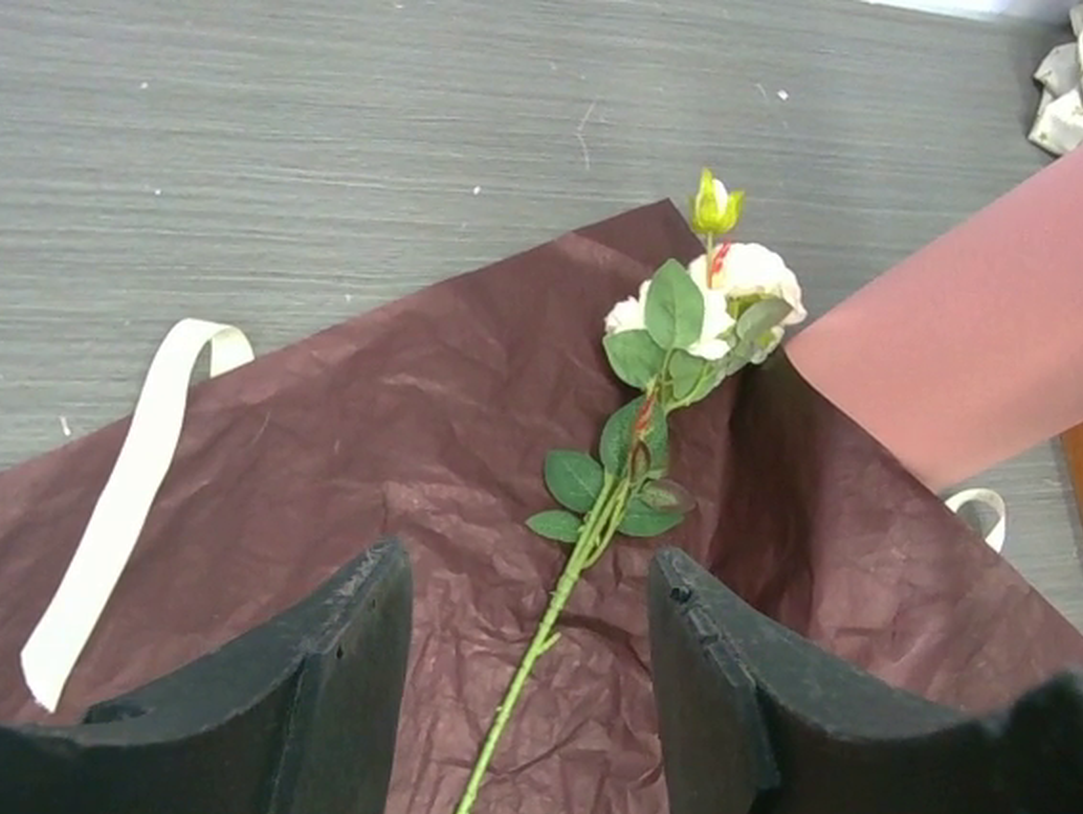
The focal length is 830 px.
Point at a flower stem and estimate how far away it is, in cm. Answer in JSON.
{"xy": [603, 518], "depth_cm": 45.2}
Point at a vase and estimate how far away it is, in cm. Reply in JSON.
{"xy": [1060, 305], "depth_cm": 31.2}
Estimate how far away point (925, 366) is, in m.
0.373
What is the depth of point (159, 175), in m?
0.465
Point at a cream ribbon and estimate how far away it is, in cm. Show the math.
Pixel: (52, 650)
Edges: (24, 675), (221, 324)
Span in the image = √((221 − 24)² + (675 − 324)²) = 403 px
Actual span ≈ 18.9 cm
Distance = focal length × actual span / span in the image = 830 × 18.9 / 403 = 38.9 cm
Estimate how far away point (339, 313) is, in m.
0.468
